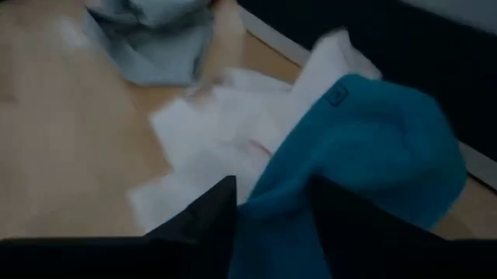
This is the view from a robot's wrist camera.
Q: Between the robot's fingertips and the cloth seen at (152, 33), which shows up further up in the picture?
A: the cloth seen at (152, 33)
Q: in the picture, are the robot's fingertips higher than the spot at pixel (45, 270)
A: yes
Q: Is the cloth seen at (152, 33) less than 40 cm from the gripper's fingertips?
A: yes
